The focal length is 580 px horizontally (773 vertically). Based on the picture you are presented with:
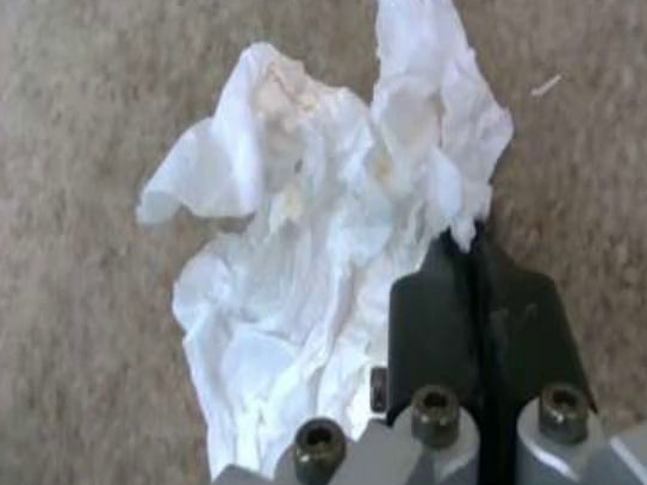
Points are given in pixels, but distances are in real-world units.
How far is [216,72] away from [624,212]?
11.4 cm

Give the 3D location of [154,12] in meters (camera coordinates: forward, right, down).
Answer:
(0.186, -0.050, -0.052)

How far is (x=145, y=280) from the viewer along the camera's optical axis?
18.9 cm

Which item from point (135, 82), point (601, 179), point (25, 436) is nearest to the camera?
point (601, 179)

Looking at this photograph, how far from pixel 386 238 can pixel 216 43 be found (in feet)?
0.24

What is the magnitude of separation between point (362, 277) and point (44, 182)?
0.14 meters

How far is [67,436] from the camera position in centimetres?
21.3

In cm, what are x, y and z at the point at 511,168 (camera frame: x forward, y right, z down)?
(12.0, 4.0, -1.2)

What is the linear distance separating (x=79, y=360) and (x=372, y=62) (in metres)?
0.13

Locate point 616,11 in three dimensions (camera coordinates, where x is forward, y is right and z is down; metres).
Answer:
(0.107, 0.057, -0.034)

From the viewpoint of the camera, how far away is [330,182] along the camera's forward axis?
0.13 m

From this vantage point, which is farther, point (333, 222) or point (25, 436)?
point (25, 436)

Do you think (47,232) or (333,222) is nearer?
(333,222)

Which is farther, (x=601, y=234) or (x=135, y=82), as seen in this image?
(x=135, y=82)

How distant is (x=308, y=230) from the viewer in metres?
0.14

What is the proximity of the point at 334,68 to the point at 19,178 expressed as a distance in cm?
13.9

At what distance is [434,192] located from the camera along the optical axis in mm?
125

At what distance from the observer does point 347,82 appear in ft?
0.47

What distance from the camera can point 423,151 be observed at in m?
0.13

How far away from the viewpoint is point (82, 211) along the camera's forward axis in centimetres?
20.7

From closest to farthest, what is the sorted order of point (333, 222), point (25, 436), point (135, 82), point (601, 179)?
point (601, 179), point (333, 222), point (135, 82), point (25, 436)

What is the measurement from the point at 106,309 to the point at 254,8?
9.0 cm

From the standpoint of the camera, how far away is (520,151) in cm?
11.9
